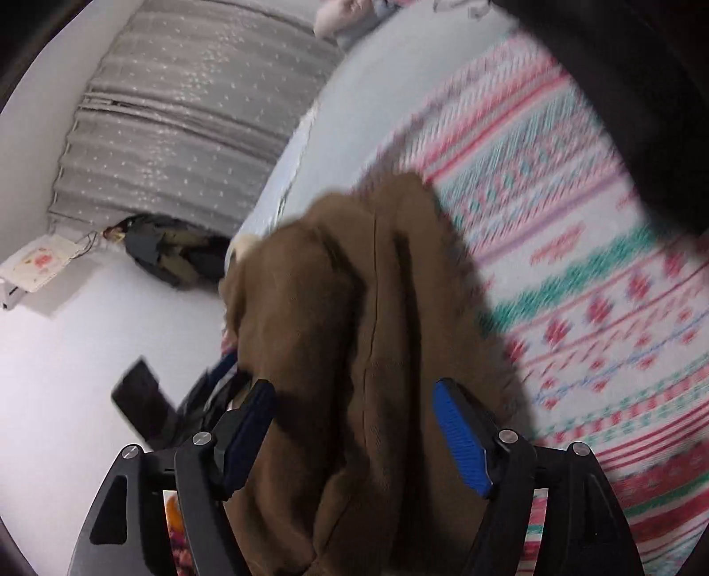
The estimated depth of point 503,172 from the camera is 16.3 centimeters.
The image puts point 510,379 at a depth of 13.6 centimeters.
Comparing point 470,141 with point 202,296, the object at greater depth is point 202,296.
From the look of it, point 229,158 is 181.5 centimeters from the camera.
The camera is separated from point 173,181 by 171.3 centimeters.
